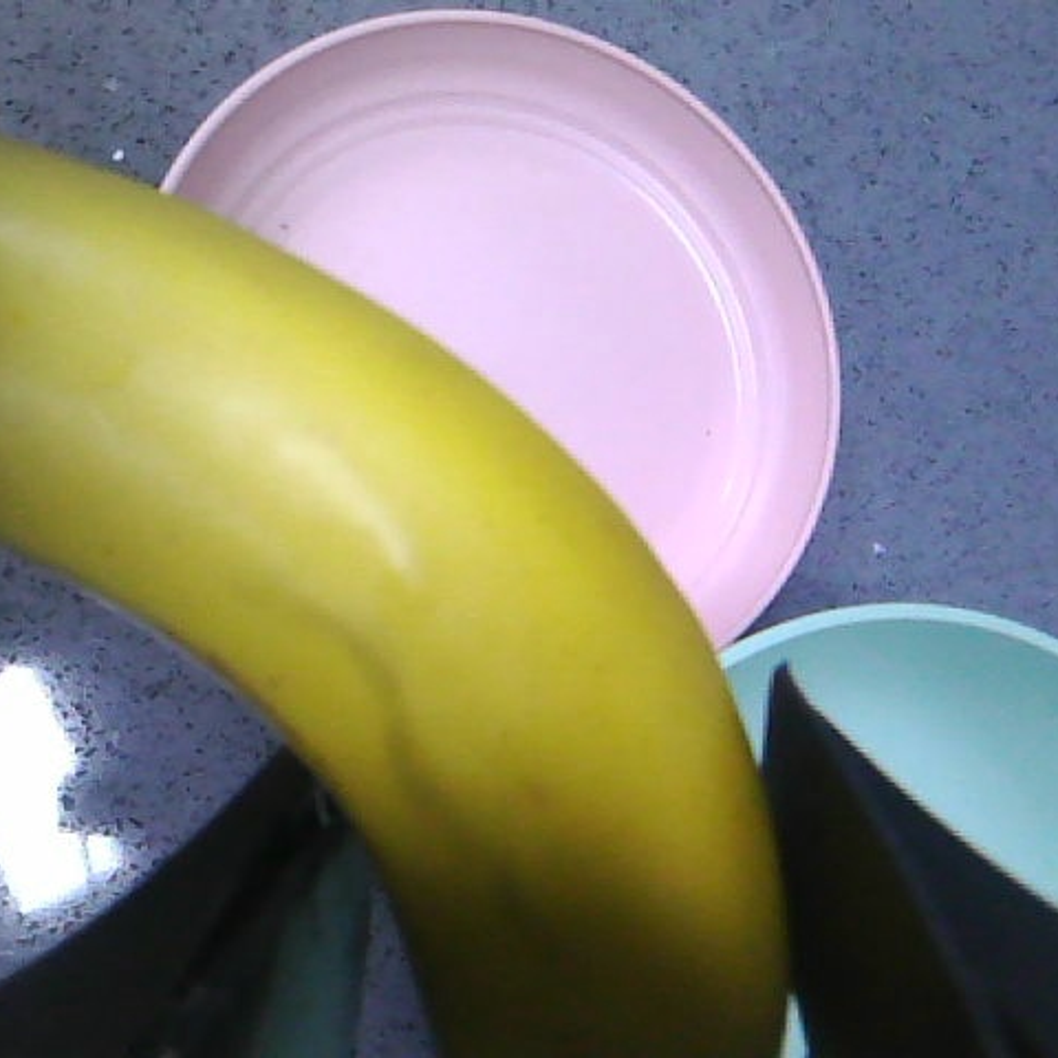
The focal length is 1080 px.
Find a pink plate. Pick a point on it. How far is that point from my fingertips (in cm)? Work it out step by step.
Where the fingertips would meet: at (563, 801), depth ≈ 11.7 cm
Pink plate: at (494, 175), depth ≈ 32.4 cm
Ahead = object depth − fingertip depth = 32.4 − 11.7 = 20.7 cm
Right of the fingertips ≈ -1.5 cm
Down from the fingertips ≈ -13.0 cm
Distance = √(ahead² + right² + down²) = √(20.7² + (-1.5)² + (-13.0)²) = 24.5 cm
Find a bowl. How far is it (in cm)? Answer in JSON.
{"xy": [1010, 732], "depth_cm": 27.4}
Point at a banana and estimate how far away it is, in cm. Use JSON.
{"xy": [89, 373], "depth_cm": 8.9}
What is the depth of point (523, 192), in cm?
32.6
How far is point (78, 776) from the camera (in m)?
0.271
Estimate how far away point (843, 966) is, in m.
0.088
